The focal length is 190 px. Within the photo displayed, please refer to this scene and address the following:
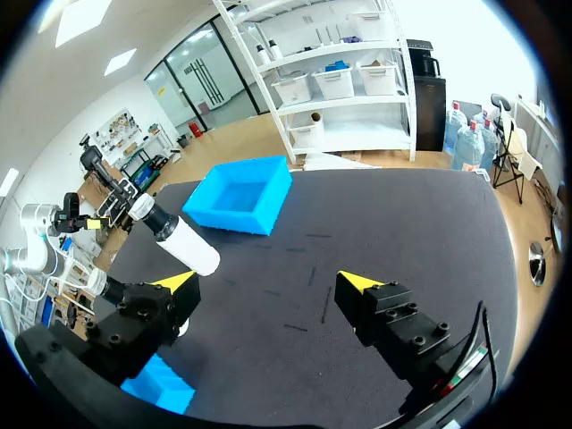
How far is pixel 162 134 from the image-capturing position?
3910 millimetres

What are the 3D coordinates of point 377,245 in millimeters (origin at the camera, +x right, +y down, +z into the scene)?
(163, 58, 269)

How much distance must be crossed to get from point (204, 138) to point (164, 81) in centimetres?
190.0

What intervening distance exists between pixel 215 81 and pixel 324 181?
391.6cm

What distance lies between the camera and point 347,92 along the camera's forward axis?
1.044 metres

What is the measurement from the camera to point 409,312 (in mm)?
54

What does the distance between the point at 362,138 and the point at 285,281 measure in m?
1.474

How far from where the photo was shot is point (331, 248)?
11.84 inches

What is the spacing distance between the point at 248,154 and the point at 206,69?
237.5 centimetres

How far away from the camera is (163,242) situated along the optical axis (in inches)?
10.68

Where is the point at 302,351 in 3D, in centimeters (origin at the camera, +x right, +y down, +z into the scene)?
(3.7, 19.6, 20.5)

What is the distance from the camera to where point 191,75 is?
2.997 meters

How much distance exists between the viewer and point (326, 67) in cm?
110.7

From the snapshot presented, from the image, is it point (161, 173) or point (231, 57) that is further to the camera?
point (161, 173)

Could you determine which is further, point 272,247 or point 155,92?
point 155,92

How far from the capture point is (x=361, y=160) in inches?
54.59

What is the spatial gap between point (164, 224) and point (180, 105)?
480.5 centimetres

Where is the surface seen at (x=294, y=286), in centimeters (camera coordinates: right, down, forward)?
(2.9, 12.2, 28.2)

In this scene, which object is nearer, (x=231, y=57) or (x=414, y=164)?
(x=414, y=164)

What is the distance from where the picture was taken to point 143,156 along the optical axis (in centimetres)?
345.4

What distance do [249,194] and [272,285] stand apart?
25.2 cm

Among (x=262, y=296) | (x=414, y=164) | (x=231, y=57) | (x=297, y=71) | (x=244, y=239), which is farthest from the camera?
(x=231, y=57)

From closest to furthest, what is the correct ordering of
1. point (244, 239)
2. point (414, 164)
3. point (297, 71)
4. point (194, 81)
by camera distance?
point (244, 239)
point (414, 164)
point (297, 71)
point (194, 81)
